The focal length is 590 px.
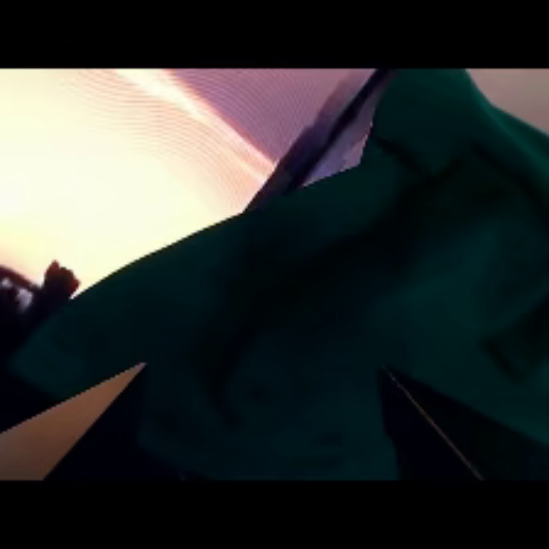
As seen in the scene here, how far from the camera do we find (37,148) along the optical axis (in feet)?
0.851

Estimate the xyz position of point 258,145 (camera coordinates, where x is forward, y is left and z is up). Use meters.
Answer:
(0.296, -0.001, 0.070)

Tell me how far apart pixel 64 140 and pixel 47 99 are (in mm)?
19

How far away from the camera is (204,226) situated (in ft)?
0.977

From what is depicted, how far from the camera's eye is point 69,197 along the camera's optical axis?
27.1cm

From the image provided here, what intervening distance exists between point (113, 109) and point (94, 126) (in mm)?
12

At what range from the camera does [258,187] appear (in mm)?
303

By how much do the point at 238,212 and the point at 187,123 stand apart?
2.02 inches

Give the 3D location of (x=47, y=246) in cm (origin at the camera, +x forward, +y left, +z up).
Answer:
(27.4, 9.7, 1.8)

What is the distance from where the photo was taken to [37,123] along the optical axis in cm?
25.6

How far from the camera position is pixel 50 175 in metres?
0.265

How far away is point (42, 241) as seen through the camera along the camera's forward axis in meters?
0.272

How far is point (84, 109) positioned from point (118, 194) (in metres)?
0.041

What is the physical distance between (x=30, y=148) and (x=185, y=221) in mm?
78

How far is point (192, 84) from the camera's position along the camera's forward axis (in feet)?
0.905

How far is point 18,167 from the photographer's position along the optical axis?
0.259 meters

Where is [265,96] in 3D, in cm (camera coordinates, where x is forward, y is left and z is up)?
(29.0, -0.5, 9.3)

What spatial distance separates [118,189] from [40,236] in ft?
0.137
